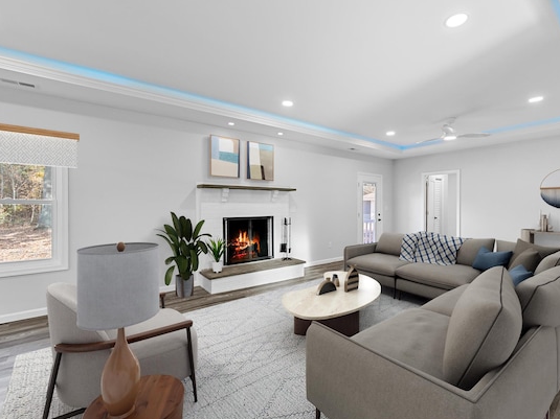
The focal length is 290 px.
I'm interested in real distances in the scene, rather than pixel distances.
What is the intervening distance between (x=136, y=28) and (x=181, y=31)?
340mm

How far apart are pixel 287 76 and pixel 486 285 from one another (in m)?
2.64

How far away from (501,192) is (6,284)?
25.5 feet

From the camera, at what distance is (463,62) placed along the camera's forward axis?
259 centimetres

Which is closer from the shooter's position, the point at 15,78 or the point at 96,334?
the point at 96,334

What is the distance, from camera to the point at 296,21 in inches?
84.1

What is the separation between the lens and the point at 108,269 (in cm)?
116

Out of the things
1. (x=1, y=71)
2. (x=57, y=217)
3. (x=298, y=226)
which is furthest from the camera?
(x=298, y=226)

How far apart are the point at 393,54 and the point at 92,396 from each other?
3.32m

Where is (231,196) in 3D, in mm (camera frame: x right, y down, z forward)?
(-774, -209, 4757)

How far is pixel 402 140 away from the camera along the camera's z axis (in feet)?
19.1

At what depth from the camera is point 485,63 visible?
2597 millimetres

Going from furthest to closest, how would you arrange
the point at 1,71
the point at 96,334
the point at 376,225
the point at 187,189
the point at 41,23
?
the point at 376,225, the point at 187,189, the point at 1,71, the point at 41,23, the point at 96,334

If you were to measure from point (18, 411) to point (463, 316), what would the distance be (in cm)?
264

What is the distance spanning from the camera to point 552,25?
2.02 m

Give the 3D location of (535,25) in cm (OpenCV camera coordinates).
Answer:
(193, -139, 203)

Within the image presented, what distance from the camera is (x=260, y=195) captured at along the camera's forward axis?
198 inches

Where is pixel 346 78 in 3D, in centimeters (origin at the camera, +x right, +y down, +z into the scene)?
(74, -143, 308)

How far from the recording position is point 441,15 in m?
1.97

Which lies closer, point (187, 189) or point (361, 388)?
point (361, 388)

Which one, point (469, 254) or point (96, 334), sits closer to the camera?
point (96, 334)

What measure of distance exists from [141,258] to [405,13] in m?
2.30

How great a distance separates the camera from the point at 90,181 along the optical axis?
364 cm
